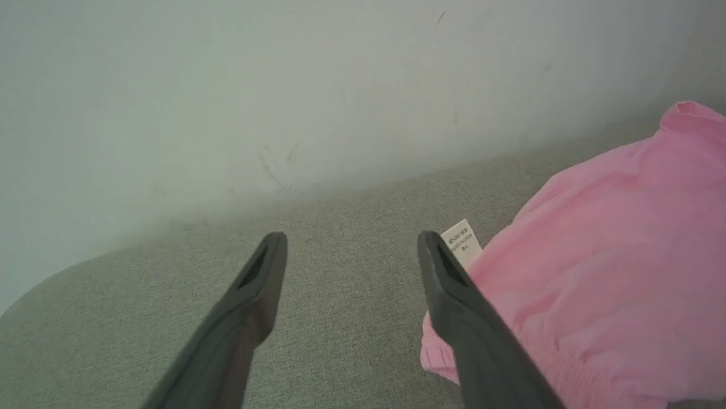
**Question:** What is the distance between the camera and the surface at <171, 48>, in metres? A rough figure will do.
**Answer:** 0.33 m.

**Question:** camera to the surface at <406, 239> distance pls
Answer in metres. A rough figure will do.
**Answer:** 0.28 m.

**Question:** Find the distance between the surface at <299, 22> and the surface at <312, 302>. Answer in metres. A rough figure will do.
**Answer:** 0.27 m.

**Question:** distance the surface at <55, 192> and the surface at <406, 239>
Answer in metres. A rough figure will do.
**Answer:** 0.46 m.

**Question:** How far are the surface at <295, 318> and the surface at <171, 48> from each other, in metres? A rough figure will do.
**Answer:** 0.29 m.

